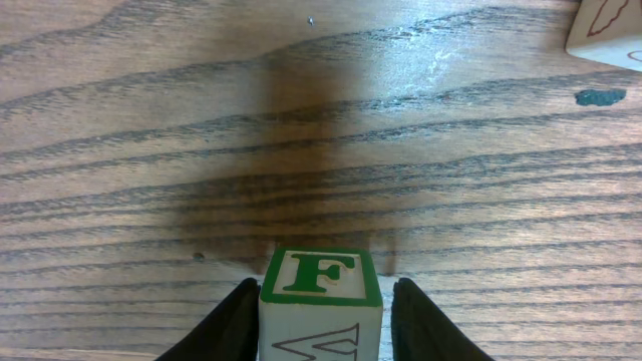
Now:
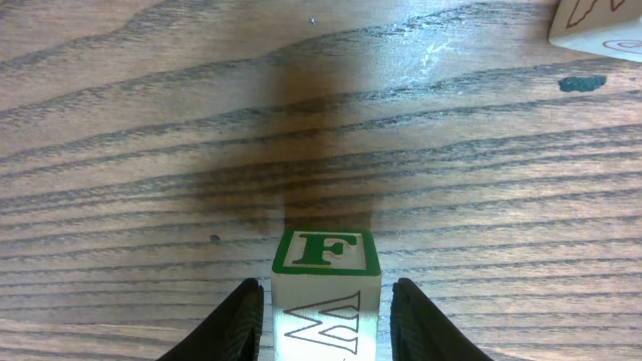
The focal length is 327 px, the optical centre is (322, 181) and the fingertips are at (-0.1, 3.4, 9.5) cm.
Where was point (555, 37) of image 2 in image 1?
[573, 46]
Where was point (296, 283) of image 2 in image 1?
[287, 313]
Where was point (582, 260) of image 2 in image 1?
[595, 285]
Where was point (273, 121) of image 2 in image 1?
[265, 130]
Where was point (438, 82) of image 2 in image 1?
[446, 92]
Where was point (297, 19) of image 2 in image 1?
[294, 19]
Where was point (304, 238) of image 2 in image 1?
[296, 259]
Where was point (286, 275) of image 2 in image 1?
[276, 304]
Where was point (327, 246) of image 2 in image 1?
[322, 269]
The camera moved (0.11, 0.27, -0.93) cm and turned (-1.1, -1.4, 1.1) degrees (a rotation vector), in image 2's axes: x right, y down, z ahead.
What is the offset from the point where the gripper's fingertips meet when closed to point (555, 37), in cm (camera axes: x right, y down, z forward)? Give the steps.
Match in image 1: (573, 46)
Lens distortion: small
Corrected for the turn = (573, 46) rotated by (1.1, 1.4, -1.1) degrees = (585, 31)
Parallax in x = 585 − 555 = 30 px
Pixels from centre = 585 − 322 = 263 px
Depth = (focal length × move right − pixels from centre × move ahead) ÷ parallax = (327 × 0.11 − 263 × (-0.93)) ÷ 30 = (35.97 − (-244.59)) ÷ 30 = 280.56 ÷ 30 = 9.4 cm
Right of the camera = (x − centre x) × depth ÷ focal length = (555 − 322) × 9.4 ÷ 327 = 6.7 cm
Down from the camera = (y − centre y) × depth ÷ focal length = (37 − 181) × 9.4 ÷ 327 = -4.1 cm
Offset = (right, down, depth) − fingertips = (6.7, -4.1, 9.4) − (-0.1, 3.4, 9.5) = (6.8, -7.5, -0.1) cm
Between the fingers? no
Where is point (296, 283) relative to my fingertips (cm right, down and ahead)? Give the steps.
Match in image 1: (287, 313)
Lens distortion: small
Corrected for the turn = (287, 313) rotated by (1.1, 1.4, -1.1) degrees = (298, 306)
Parallax in y = 306 − 283 = 23 px
Pixels from centre = 306 − 181 = 125 px
Depth = (focal length × move down − pixels from centre × move ahead) ÷ parallax = (327 × 0.27 − 125 × (-0.93)) ÷ 23 = (88.29 − (-116.25)) ÷ 23 = 204.54 ÷ 23 = 8.9 cm
Right of the camera = (x − centre x) × depth ÷ focal length = (296 − 322) × 8.9 ÷ 327 = -0.7 cm
Down from the camera = (y − centre y) × depth ÷ focal length = (283 − 181) × 8.9 ÷ 327 = 2.8 cm
Offset = (right, down, depth) − fingertips = (-0.7, 2.8, 8.9) − (-0.1, 3.4, 9.5) = (-0.6, -0.6, -0.6) cm
Between the fingers? yes
